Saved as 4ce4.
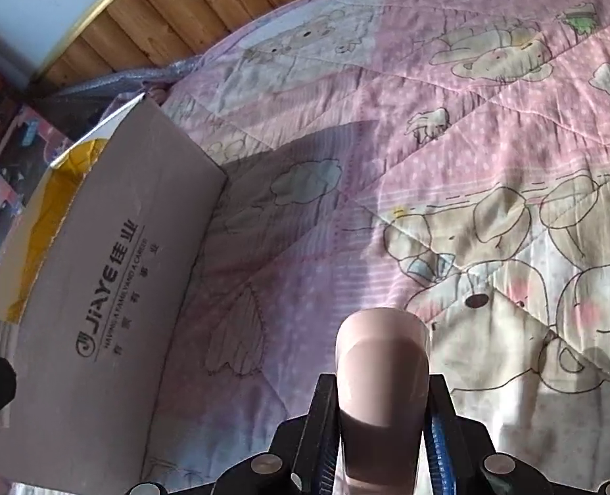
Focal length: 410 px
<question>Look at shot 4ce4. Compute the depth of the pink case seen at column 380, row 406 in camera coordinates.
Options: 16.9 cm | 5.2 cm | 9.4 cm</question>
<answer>9.4 cm</answer>
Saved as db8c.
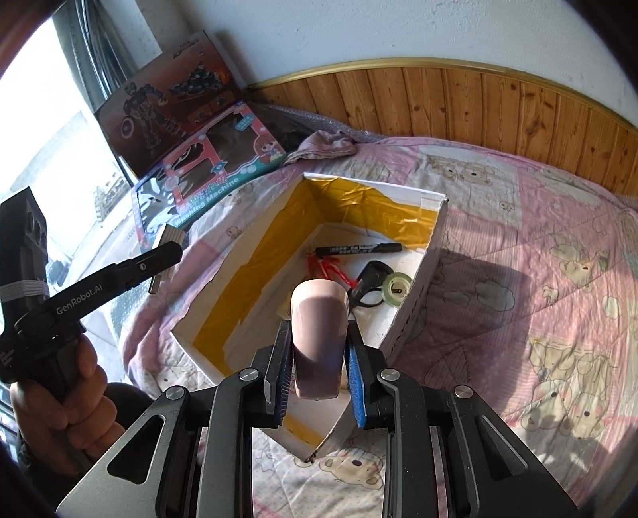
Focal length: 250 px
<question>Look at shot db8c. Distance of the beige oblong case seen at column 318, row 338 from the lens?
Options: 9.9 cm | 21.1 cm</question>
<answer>9.9 cm</answer>
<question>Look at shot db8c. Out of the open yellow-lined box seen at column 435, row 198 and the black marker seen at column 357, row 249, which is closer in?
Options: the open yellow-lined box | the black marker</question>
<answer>the open yellow-lined box</answer>
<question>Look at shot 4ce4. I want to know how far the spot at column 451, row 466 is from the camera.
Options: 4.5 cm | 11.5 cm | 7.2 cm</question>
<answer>7.2 cm</answer>
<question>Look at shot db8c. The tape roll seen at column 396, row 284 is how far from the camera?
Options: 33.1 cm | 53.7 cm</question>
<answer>33.1 cm</answer>
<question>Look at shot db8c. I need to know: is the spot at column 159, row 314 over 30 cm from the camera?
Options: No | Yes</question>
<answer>Yes</answer>
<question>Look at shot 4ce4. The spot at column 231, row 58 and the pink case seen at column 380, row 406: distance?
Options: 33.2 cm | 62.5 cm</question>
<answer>62.5 cm</answer>
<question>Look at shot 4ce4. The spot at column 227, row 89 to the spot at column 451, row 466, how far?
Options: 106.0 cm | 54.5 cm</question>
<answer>54.5 cm</answer>
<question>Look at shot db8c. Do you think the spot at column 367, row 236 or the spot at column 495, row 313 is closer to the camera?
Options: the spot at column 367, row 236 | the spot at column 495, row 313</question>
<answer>the spot at column 495, row 313</answer>
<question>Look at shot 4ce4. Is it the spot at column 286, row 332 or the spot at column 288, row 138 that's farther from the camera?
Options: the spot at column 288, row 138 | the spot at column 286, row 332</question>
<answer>the spot at column 288, row 138</answer>
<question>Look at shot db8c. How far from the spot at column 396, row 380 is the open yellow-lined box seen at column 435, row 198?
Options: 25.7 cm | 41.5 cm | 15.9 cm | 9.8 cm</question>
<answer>25.7 cm</answer>
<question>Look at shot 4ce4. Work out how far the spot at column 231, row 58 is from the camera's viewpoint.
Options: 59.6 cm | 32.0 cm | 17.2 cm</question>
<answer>59.6 cm</answer>
